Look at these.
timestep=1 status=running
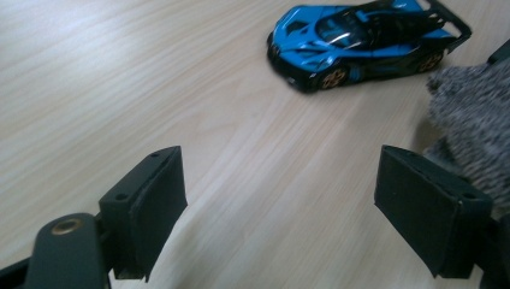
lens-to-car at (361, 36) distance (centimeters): 17.8
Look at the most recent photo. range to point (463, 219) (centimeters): 5.5
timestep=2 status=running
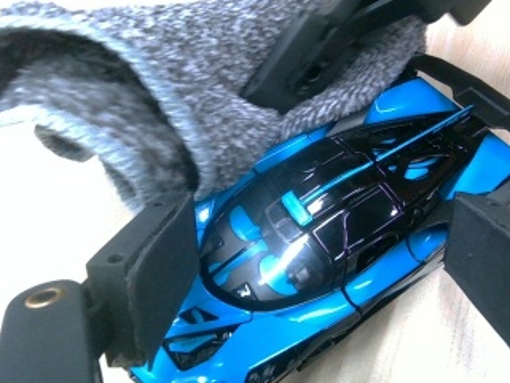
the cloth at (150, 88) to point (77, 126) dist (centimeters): 2.0
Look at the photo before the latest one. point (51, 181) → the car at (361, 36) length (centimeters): 20.3
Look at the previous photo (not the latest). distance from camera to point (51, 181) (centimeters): 12.9
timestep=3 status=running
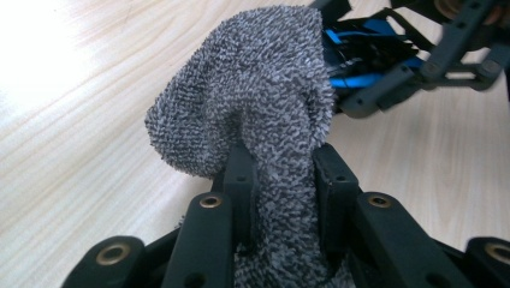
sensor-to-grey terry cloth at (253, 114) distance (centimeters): 9.0
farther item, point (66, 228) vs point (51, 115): point (51, 115)
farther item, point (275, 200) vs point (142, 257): point (275, 200)
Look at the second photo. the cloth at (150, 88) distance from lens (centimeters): 9.2
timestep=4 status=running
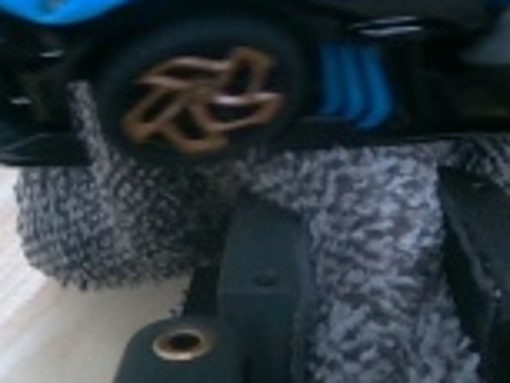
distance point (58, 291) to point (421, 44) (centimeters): 11.4
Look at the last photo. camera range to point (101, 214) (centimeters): 11.9
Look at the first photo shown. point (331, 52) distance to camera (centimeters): 17.4
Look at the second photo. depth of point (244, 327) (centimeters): 9.4
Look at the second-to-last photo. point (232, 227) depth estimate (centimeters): 6.5
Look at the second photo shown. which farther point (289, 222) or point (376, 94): point (376, 94)
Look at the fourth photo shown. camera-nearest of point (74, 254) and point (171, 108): point (171, 108)
